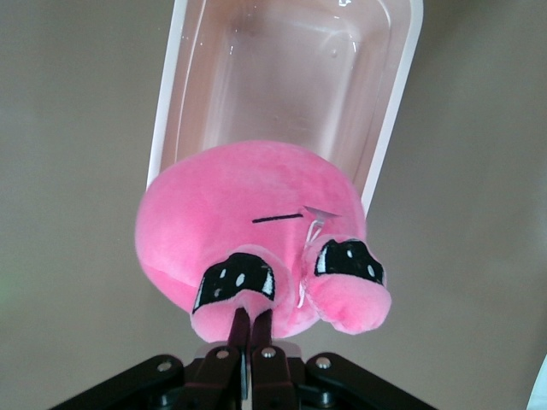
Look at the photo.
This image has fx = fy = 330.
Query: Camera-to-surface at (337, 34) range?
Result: The surface at (337, 34) sits about 442 millimeters away.
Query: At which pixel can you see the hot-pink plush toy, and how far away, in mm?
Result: (255, 236), 189 millimeters
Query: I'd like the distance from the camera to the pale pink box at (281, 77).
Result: I'd say 454 millimeters.
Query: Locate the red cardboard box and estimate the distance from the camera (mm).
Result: I can't answer that: there isn't a red cardboard box in the photo.
